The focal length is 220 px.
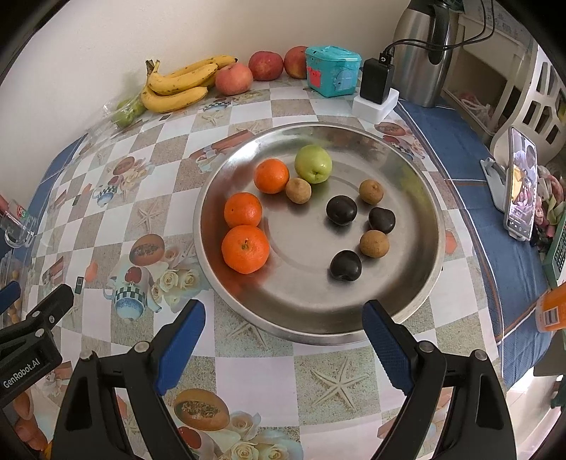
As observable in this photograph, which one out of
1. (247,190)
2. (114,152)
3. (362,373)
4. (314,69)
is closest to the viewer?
(362,373)

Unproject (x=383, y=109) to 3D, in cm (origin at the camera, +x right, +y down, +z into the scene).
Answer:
(15.3, -20.1, 25.4)

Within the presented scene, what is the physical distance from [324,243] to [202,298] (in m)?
0.12

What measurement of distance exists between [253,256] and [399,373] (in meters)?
0.13

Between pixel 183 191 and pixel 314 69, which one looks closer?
pixel 183 191

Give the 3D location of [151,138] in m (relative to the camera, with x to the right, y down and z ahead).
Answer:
(-0.232, -0.187, 0.302)

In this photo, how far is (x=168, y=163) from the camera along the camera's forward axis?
0.873 ft

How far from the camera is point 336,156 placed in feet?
0.78

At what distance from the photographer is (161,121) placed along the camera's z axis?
323mm

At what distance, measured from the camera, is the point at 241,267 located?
0.548 ft

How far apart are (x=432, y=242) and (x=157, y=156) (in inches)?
14.60

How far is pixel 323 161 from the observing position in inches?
7.78

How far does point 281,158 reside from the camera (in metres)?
0.24

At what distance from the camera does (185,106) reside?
33.7 cm

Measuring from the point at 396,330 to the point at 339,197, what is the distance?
0.450 feet

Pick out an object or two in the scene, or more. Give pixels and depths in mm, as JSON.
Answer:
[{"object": "green fruit", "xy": [313, 164], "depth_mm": 197}, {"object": "round steel plate", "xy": [417, 170], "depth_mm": 188}, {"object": "teal box", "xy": [332, 69], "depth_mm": 255}]

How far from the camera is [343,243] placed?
0.640 ft

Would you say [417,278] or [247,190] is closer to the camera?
[417,278]
